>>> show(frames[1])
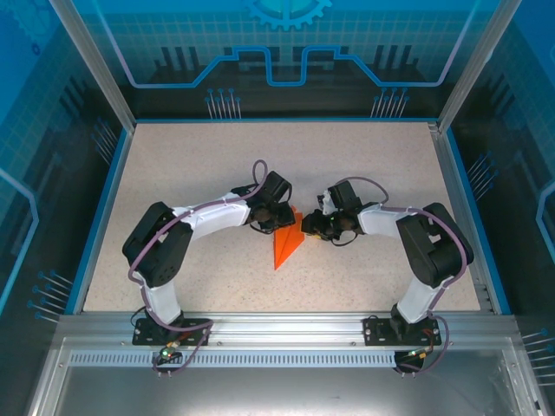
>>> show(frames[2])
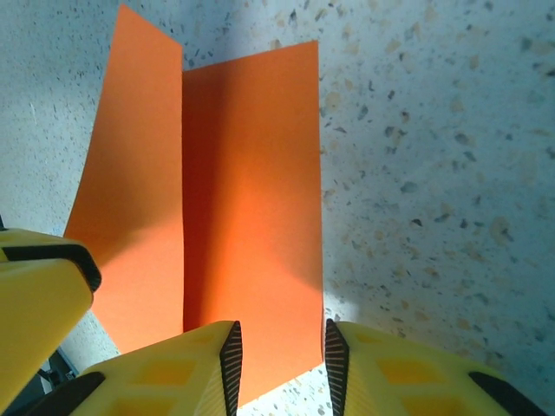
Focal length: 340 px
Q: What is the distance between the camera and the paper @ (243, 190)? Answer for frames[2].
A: Close to 11.5 centimetres.
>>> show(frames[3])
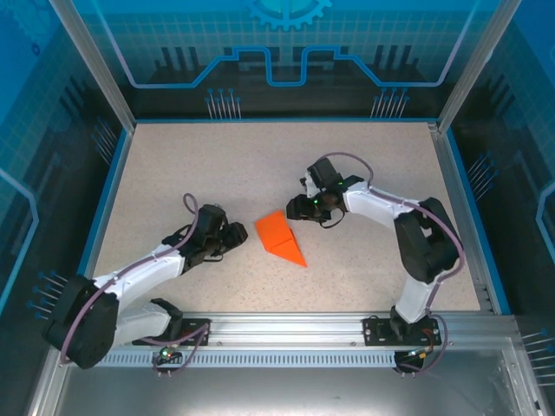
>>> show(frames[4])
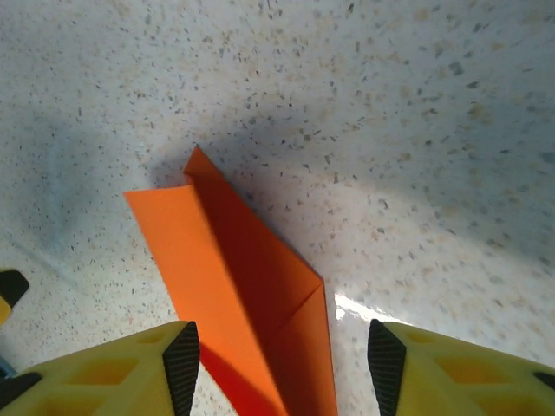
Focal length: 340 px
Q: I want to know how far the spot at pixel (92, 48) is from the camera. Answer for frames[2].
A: Estimated at 17.2 centimetres.
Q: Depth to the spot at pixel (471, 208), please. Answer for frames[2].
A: 6.9 centimetres or so.
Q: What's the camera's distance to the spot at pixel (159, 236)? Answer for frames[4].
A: Roughly 17.0 centimetres from the viewpoint.
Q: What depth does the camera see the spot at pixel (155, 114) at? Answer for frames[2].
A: Close to 9.2 centimetres.
